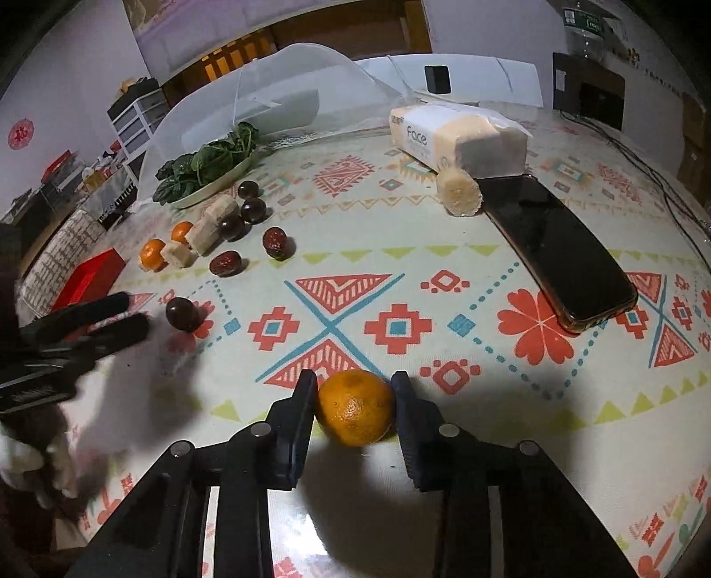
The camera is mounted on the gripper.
Input: Compute the depth difference, the spot at <134, 261> minus the spot at <223, 438>.
(1) 9.3 centimeters
(2) 18.3 centimeters
Output: (2)
Input: need distance the spot at <216, 324> to the spot at <142, 445>
(1) 18.5 centimeters
(2) 11.0 centimeters
Output: (2)
Input: How much farther from the camera is the spot at <216, 324> than the spot at <457, 457>?
(1) 12.2 centimeters
(2) 7.3 centimeters
(3) 4.4 centimeters
Output: (1)
Input: What's the distance to the spot at <142, 445> from the camera position?
(1) 13.2 centimeters
(2) 55.1 centimeters
(3) 27.0 centimeters
(4) 6.5 centimeters
Output: (1)
Input: Determine the distance from the spot at <520, 156> to the spot at <457, 457>.
(1) 53.0 centimeters
(2) 107.4 centimeters
(3) 217.8 centimeters
(4) 26.1 centimeters
Output: (4)
Input: How far from the spot at <268, 136> is the spot at <223, 438>?
(1) 82.7 centimeters
(2) 45.0 centimeters
Output: (2)
